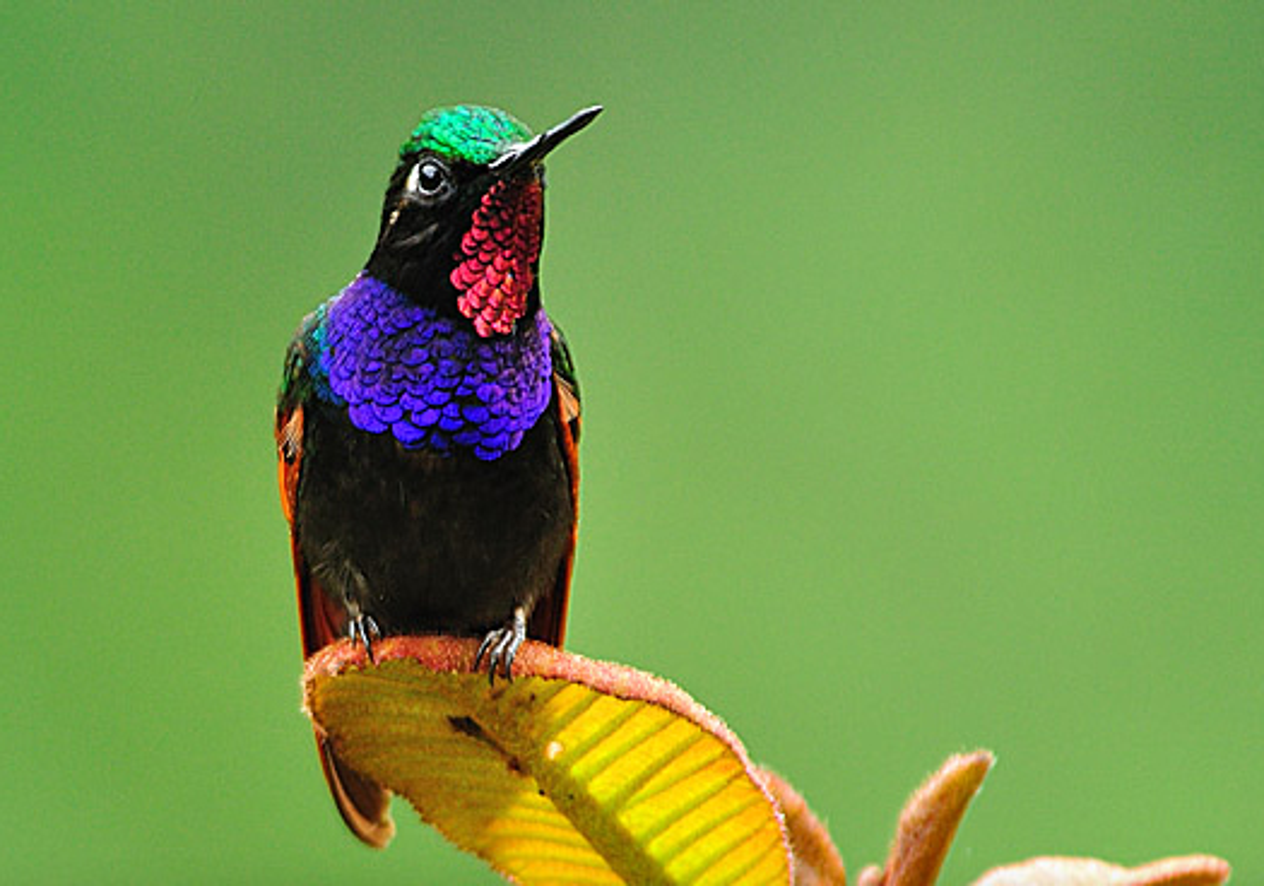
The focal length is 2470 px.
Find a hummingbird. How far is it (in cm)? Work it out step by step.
Location: (434, 424)
Endpoints: (376, 843), (477, 107)
Size in pixels = √((477 − 376)² + (843 − 107)²) = 743 px
Actual size ≈ 8.6 cm
Distance from the camera = focal length × actual size / size in pixels = 2470 × 8.6 / 743 = 28.6 cm
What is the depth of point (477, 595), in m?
0.294
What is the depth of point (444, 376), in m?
0.277
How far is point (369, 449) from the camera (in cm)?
28.6
